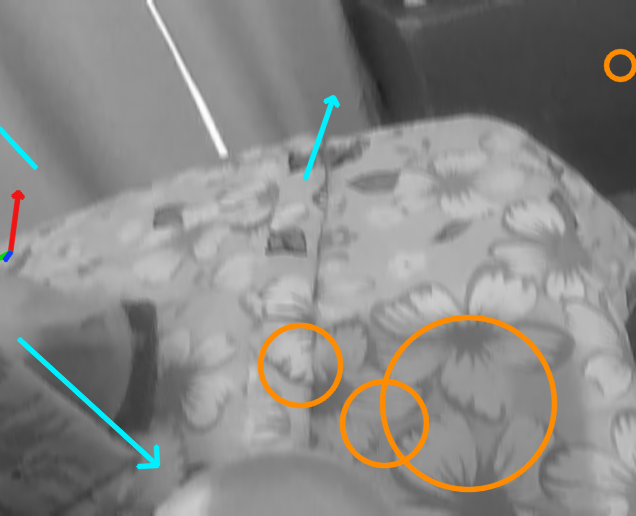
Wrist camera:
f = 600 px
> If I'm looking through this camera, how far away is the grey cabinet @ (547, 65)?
About 79.5 cm.
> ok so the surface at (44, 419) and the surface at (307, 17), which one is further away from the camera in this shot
The surface at (307, 17).
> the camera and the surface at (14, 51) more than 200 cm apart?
No.
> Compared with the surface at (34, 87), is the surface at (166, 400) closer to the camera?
Yes.
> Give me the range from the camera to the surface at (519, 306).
About 22.5 cm.
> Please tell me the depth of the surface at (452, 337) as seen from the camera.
About 22.2 cm.
